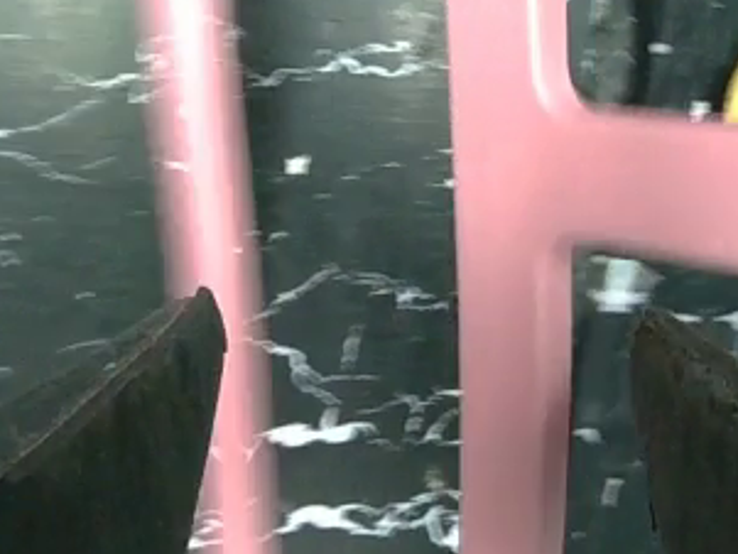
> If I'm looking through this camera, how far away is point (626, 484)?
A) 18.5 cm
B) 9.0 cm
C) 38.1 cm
C) 38.1 cm
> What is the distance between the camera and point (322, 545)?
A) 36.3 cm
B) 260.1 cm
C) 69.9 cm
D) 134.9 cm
A) 36.3 cm
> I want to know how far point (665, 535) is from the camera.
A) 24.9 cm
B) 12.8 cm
B) 12.8 cm
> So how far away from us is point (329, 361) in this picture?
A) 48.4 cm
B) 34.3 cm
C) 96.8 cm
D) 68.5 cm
B) 34.3 cm
